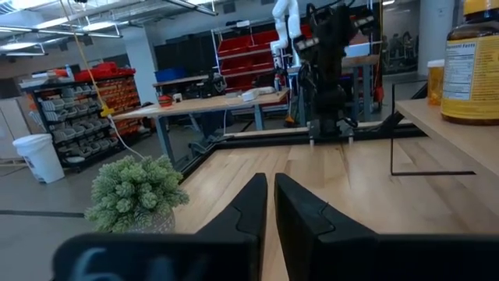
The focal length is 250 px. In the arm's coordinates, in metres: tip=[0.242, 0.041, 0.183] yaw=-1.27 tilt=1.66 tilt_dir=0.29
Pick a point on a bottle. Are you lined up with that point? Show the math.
Bottle: pixel (470, 98)
Where the gripper would land if lowered straight down: below the image
Offset right in the image: about 0.245 m
Offset up in the image: about 0.194 m
Image right, in the arm's axes = (cos(yaw), sin(yaw)) = (cos(-1.27), sin(-1.27)) = (0.296, -0.955)
Image up, in the arm's axes = (-sin(yaw), cos(yaw)) = (0.955, 0.296)
Move = offset right * image right + offset up * image up = 0.245 * (0.296, -0.955) + 0.194 * (0.955, 0.296) = (0.258, -0.177) m
Target = tip + move = (0.242, 0.041) + (0.258, -0.177) = (0.500, -0.136) m
Length of the move = sqrt(0.258^2 + (-0.177)^2) = 0.313 m
Lined up (within 0.02 m)? 0.313 >= 0.02, so no
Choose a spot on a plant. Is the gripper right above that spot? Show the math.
Plant: pixel (137, 191)
Where the gripper would land if lowered straight down: below the image
Offset right in the image: about -0.189 m
Offset up in the image: about 0.231 m
Image right, in the arm's axes = (cos(yaw), sin(yaw)) = (cos(-1.27), sin(-1.27)) = (0.296, -0.955)
Image up, in the arm's axes = (-sin(yaw), cos(yaw)) = (0.955, 0.296)
Move = offset right * image right + offset up * image up = -0.189 * (0.296, -0.955) + 0.231 * (0.955, 0.296) = (0.165, 0.249) m
Target = tip + move = (0.242, 0.041) + (0.165, 0.249) = (0.407, 0.290) m
Length of the move = sqrt(0.165^2 + 0.249^2) = 0.299 m
Lined up (within 0.02 m)? 0.299 >= 0.02, so no
